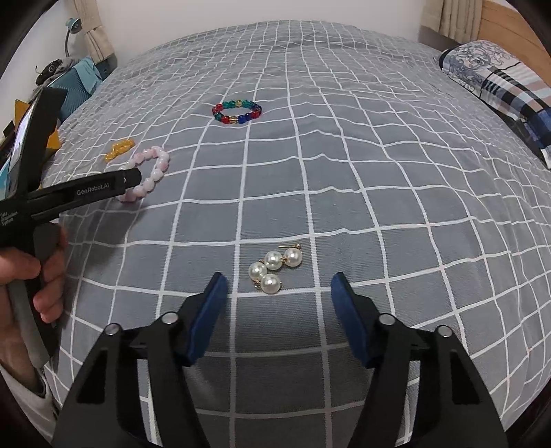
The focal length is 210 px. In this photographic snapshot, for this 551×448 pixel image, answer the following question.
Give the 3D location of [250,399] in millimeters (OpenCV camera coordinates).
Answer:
(-16, 93, 83)

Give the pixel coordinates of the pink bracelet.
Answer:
[155, 169]

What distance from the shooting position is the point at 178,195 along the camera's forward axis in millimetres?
162

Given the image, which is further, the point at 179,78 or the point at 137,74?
the point at 137,74

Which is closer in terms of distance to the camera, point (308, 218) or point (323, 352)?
point (323, 352)

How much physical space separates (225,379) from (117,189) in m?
0.16

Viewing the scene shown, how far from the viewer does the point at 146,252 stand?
5.32 inches

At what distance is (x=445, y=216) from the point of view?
140 mm

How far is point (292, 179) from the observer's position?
0.17m

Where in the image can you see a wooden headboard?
(506, 38)

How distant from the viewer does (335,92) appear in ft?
0.89

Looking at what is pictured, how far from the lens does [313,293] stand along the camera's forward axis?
119mm

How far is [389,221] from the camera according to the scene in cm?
14.2

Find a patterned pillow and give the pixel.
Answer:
[499,79]

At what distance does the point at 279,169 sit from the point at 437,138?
214mm

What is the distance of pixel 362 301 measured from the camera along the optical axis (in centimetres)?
8.5

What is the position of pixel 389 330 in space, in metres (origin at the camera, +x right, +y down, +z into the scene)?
(0.041, 0.040, 0.065)

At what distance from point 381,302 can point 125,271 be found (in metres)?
0.18

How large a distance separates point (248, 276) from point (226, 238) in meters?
0.03

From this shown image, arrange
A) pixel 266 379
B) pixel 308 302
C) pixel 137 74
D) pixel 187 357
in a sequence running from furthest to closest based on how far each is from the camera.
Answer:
pixel 137 74 → pixel 308 302 → pixel 266 379 → pixel 187 357
